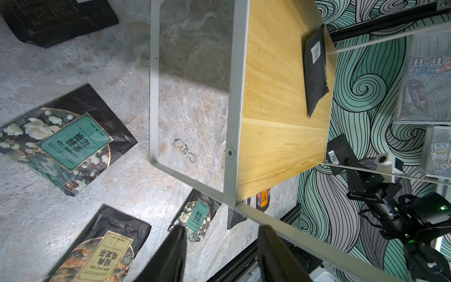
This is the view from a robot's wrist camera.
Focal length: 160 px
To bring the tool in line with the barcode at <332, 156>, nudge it right.
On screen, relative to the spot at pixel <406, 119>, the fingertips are lower.
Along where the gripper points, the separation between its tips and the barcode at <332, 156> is 30 centimeters.
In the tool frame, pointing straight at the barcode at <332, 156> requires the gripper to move down.
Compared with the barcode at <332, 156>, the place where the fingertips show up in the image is lower.
